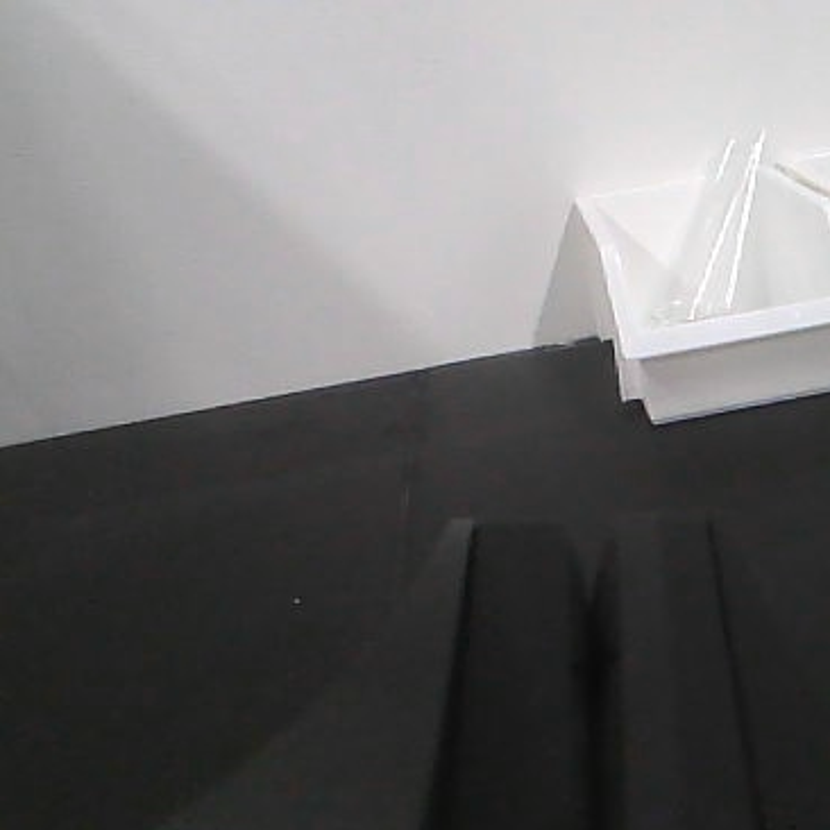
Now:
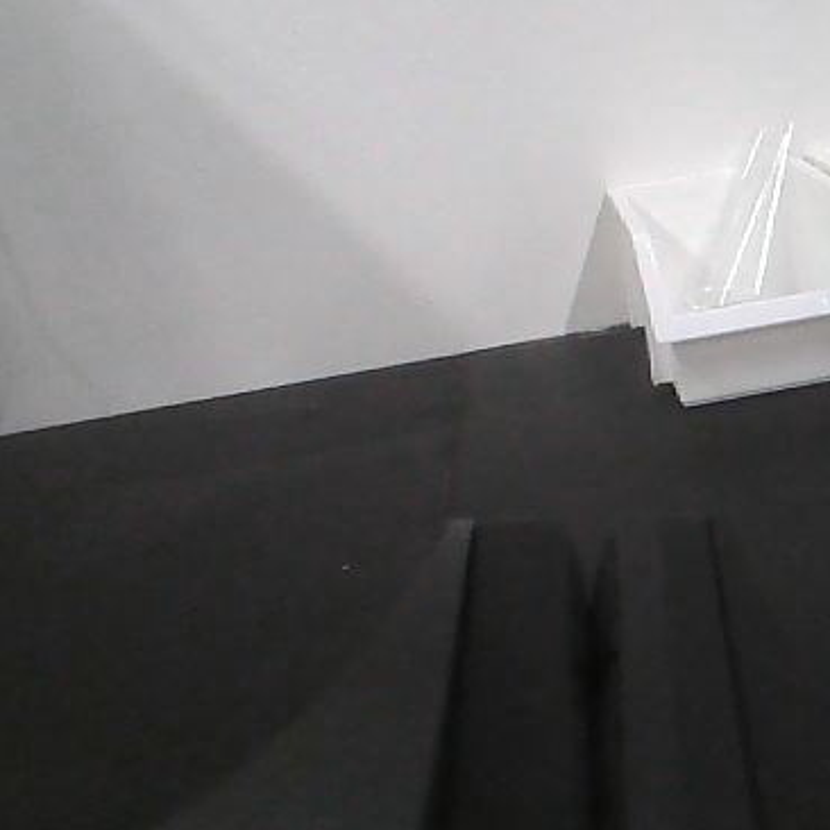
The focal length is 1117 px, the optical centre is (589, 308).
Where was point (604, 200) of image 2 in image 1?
[571, 210]
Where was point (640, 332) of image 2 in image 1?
[608, 346]
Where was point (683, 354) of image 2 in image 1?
[652, 370]
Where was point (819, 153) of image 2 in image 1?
[791, 161]
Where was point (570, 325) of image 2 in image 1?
[536, 339]
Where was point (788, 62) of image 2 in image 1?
[758, 69]
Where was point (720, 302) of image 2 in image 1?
[690, 316]
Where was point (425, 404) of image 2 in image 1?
[386, 423]
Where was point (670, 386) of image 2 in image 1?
[638, 403]
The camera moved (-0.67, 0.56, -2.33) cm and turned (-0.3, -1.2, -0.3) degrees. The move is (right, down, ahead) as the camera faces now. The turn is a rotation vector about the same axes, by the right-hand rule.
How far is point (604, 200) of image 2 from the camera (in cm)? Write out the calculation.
Match in image 1: (571, 210)
Lens distortion: small
With the camera's turn undone = (571, 210) rotated by (0.3, 1.2, 0.3) degrees = (595, 204)
Parallax in x = 595 - 604 = -9 px, too small to triangulate
Estimated depth ≈ 88.0 cm
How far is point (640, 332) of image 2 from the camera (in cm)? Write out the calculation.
Match in image 1: (608, 346)
Lens distortion: small
With the camera's turn undone = (608, 346) rotated by (0.3, 1.2, 0.3) degrees = (631, 340)
Parallax in x = 631 - 640 = -9 px, too small to triangulate
Estimated depth ≈ 87.2 cm
